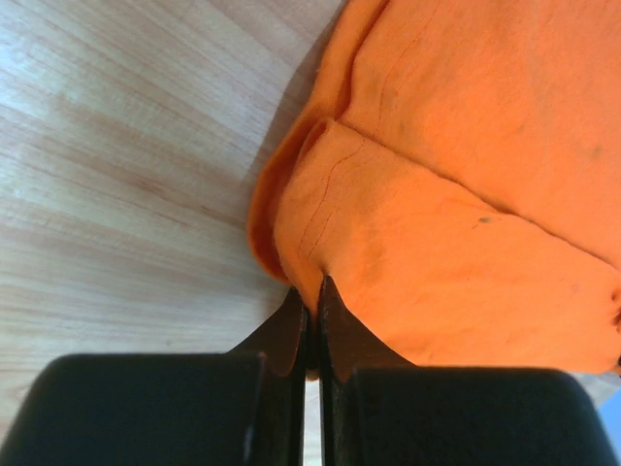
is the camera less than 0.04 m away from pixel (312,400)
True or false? false
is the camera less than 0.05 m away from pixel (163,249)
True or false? false
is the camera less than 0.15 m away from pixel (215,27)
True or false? true
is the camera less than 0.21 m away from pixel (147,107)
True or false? true
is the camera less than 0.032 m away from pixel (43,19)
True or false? false
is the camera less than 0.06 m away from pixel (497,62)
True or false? false
